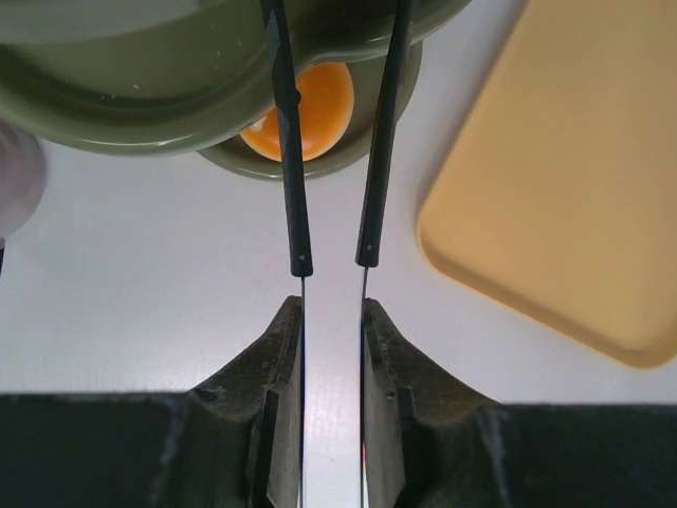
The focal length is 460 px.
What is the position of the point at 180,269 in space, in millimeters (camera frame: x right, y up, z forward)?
(-101, -10, 291)

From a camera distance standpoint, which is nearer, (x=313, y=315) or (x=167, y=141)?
(x=167, y=141)

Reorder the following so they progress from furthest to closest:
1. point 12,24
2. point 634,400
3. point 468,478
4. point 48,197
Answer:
point 634,400
point 48,197
point 12,24
point 468,478

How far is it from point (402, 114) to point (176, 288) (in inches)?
7.17

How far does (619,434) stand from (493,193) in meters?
0.29

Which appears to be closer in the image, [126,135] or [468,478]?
[468,478]

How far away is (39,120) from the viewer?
0.464 feet

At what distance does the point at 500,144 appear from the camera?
11.69 inches

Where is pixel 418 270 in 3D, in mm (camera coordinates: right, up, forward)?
(54, -11, 308)

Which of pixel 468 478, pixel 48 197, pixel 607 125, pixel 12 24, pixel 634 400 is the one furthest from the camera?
pixel 634 400

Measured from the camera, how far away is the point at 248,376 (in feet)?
0.28

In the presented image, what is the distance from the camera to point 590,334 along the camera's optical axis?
12.91 inches

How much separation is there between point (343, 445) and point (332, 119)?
225mm

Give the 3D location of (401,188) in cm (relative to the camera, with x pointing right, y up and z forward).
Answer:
(4.1, 4.2, 29.7)

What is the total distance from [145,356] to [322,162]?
0.17 metres

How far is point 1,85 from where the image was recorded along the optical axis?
5.48 inches

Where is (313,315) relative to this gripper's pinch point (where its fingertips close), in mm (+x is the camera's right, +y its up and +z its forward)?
(-16, -24, 156)

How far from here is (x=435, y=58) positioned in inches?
11.22

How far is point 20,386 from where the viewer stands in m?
0.29

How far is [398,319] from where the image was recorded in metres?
0.31

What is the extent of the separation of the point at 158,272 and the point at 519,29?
27.5cm

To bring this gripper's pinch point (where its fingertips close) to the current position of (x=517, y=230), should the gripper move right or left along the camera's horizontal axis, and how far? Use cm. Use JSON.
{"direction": "right", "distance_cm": 12.3}

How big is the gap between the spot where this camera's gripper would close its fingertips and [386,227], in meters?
0.16

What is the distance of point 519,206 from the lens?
30.6cm

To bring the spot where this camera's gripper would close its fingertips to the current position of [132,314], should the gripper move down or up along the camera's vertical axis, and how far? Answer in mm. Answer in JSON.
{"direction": "down", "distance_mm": 22}

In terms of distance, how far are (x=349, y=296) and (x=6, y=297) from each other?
0.22 metres

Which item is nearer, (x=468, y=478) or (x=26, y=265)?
(x=468, y=478)
